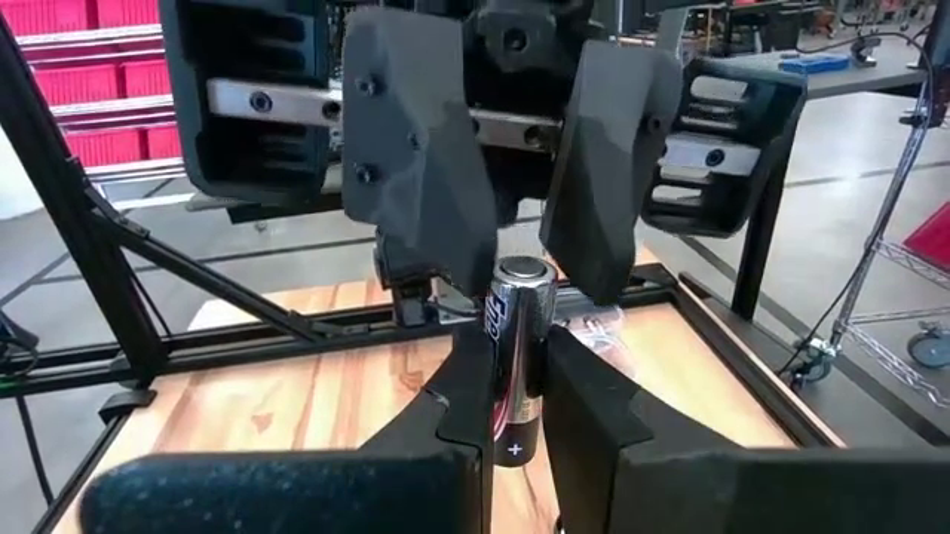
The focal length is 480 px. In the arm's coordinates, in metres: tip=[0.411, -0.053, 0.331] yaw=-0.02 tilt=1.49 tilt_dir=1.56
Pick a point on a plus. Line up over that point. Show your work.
Plus: at (515, 432)
Going straight down, the gripper lands at: (517, 347)
Offset right in the image ≈ -0.002 m
Offset up in the image ≈ -0.008 m
Image right, in the arm's axes = (cos(yaw), sin(yaw)) = (cos(-0.02), sin(-0.02)) = (1.000, -0.020)
Image up, in the arm's axes = (-sin(yaw), cos(yaw)) = (0.020, 1.000)
Move = offset right × image right + offset up × image up = -0.002 × (1.000, -0.020) + (-0.008) × (0.020, 1.000) = (-0.002, -0.008) m
New position = tip + move = (0.411, -0.053) + (-0.002, -0.008) = (0.409, -0.061) m
Distance to move = √((-0.002)² + (-0.008)²) = 0.008 m
Lined up to begin with (within 0.02 m)? 0.008 < 0.02, so yes
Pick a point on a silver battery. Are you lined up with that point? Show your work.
Silver battery: at (518, 349)
Going straight down, the gripper lands at: (517, 347)
Offset right in the image ≈ -0.001 m
Offset up in the image ≈ -0.006 m
Image right, in the arm's axes = (cos(yaw), sin(yaw)) = (cos(-0.02), sin(-0.02)) = (1.000, -0.020)
Image up, in the arm's axes = (-sin(yaw), cos(yaw)) = (0.020, 1.000)
Move = offset right × image right + offset up × image up = -0.001 × (1.000, -0.020) + (-0.006) × (0.020, 1.000) = (-0.001, -0.006) m
New position = tip + move = (0.411, -0.053) + (-0.001, -0.006) = (0.410, -0.059) m
Distance to move = √((-0.001)² + (-0.006)²) = 0.006 m
Lined up (within 0.02 m)? 0.006 < 0.02, so yes
